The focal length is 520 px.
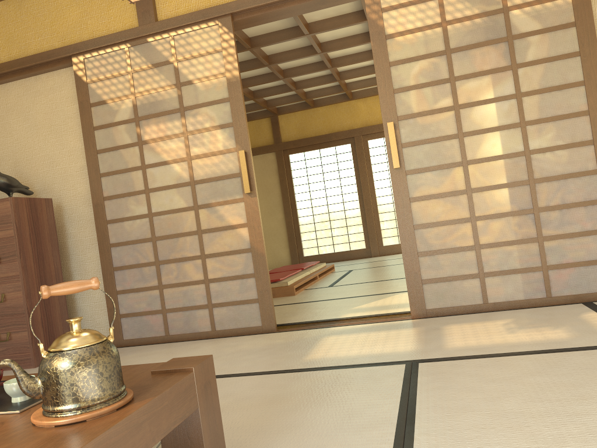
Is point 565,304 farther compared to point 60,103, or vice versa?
point 60,103

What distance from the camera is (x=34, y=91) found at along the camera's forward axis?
4.19 meters

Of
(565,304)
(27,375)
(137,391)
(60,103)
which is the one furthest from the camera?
(60,103)

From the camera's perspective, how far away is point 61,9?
162 inches

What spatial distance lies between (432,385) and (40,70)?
149 inches

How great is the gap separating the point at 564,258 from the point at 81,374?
294 centimetres

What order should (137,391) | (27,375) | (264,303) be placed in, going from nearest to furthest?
1. (27,375)
2. (137,391)
3. (264,303)

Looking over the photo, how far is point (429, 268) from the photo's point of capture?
11.1 ft

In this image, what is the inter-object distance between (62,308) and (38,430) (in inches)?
121

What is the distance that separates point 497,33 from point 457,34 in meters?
0.24

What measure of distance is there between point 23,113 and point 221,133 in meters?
1.79

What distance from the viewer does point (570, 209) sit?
124 inches

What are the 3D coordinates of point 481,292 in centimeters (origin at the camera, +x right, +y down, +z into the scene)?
(116, 44, 329)

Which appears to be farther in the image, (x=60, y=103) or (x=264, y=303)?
(x=60, y=103)

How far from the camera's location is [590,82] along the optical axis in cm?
310

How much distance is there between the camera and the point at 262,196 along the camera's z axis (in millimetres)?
9940

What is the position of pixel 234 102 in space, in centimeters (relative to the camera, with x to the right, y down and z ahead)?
(-45, -86, 366)

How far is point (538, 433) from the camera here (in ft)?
4.88

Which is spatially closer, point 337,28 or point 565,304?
point 565,304

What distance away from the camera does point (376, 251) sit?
9379 millimetres

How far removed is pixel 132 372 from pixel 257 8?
2.90 meters

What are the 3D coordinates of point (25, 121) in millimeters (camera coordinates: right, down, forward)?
(-2223, -839, 4217)

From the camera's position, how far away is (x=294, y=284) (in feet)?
18.5
